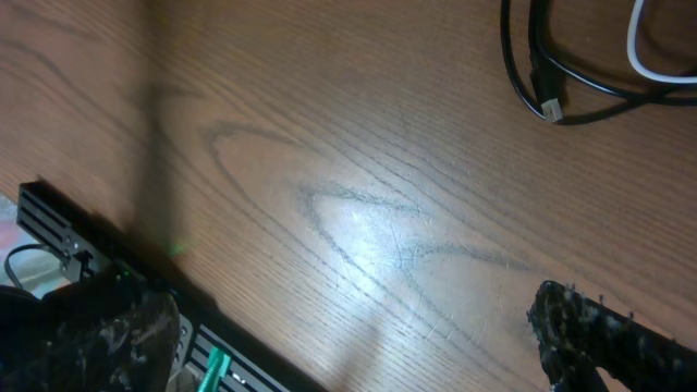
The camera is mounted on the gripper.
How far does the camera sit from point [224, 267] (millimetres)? 349
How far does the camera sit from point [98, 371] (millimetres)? 69
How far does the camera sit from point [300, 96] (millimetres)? 284
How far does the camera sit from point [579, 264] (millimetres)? 229
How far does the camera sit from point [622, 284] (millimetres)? 222
